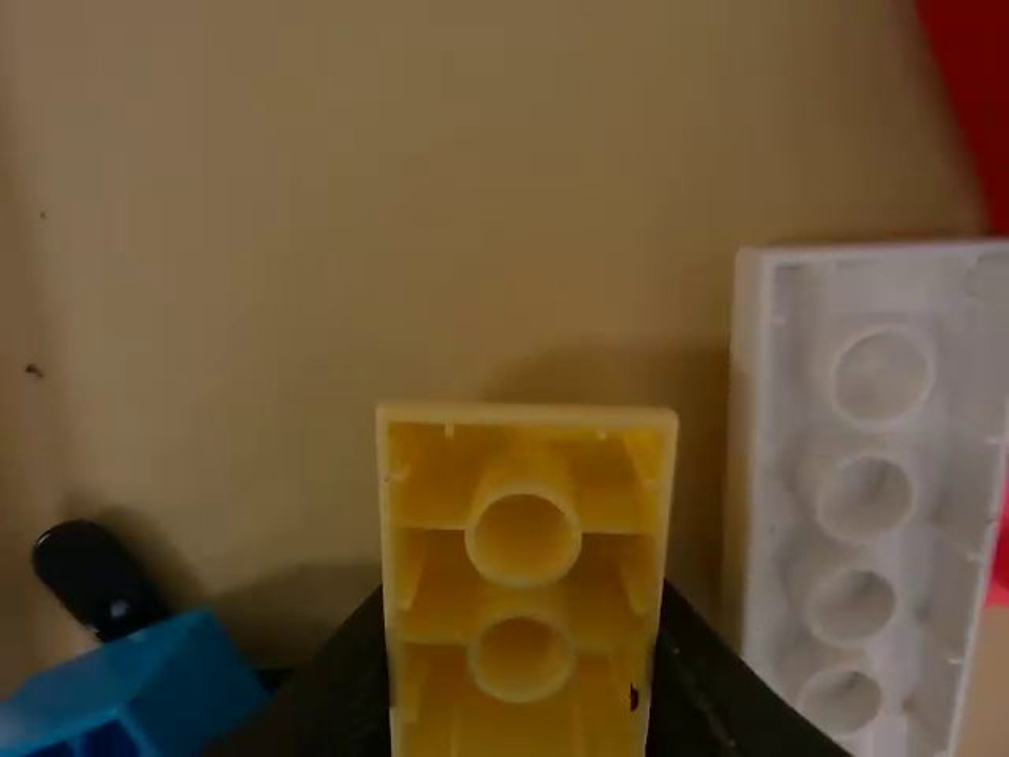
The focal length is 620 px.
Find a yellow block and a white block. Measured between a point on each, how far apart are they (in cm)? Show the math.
Yellow block: pixel (524, 589), depth ≈ 7.3 cm
White block: pixel (860, 511), depth ≈ 8.4 cm
Difference across the image ≈ 4.7 cm
Depth difference = 8.4 - 7.3 = 1.1 cm
Straight-line distance = √(difference across the image² + depth difference²) = √(4.7² + 1.1²) = 4.8 cm
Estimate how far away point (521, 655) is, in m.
0.078
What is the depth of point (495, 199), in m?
0.085
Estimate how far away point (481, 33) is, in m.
0.079
